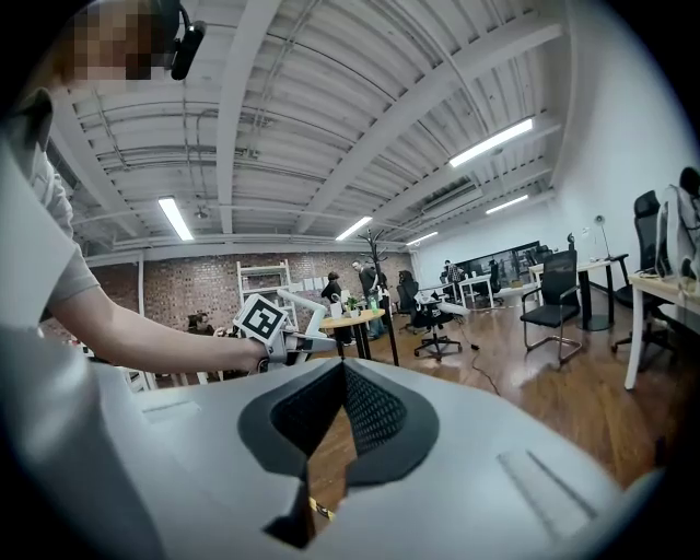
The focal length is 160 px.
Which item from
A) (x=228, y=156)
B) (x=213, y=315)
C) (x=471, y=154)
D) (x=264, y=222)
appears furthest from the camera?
(x=264, y=222)

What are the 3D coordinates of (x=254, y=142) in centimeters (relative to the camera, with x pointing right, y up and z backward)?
(-110.6, 160.7, -153.4)

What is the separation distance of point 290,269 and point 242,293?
1.466 meters

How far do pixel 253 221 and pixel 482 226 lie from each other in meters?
6.139

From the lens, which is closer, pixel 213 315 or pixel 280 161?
pixel 280 161

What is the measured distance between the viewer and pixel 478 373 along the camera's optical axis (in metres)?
1.250

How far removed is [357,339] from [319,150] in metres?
2.615

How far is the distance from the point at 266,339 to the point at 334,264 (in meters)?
4.566

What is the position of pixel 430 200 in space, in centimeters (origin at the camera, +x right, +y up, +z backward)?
(216.8, 190.2, -375.2)

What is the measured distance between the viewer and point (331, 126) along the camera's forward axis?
62.84 inches

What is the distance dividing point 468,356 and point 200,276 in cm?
479.1

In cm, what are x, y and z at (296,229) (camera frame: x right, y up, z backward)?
(-118.8, 112.3, -388.0)

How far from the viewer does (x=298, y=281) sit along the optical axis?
4054 millimetres

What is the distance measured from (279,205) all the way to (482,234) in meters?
5.442

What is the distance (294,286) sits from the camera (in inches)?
156.08

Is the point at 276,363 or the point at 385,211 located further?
the point at 385,211

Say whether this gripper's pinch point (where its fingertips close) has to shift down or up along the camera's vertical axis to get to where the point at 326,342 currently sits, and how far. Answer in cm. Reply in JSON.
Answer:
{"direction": "down", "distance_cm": 8.3}

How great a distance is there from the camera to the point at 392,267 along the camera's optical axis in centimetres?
553.6

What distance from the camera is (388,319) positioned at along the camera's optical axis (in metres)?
1.781

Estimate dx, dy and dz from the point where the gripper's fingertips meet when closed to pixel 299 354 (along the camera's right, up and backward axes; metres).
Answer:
(-0.090, -0.115, -0.213)

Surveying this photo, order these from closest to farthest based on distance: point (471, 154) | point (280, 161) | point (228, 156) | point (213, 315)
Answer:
point (228, 156), point (471, 154), point (280, 161), point (213, 315)

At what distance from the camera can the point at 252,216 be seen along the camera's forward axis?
3122 mm

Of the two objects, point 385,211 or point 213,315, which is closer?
point 213,315

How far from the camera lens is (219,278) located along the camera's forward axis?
3.034 m

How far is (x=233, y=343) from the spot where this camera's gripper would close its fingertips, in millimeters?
236

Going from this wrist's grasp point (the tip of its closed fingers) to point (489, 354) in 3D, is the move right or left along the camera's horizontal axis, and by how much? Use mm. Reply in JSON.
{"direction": "right", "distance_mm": 1712}

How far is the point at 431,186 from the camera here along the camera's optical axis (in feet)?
9.205
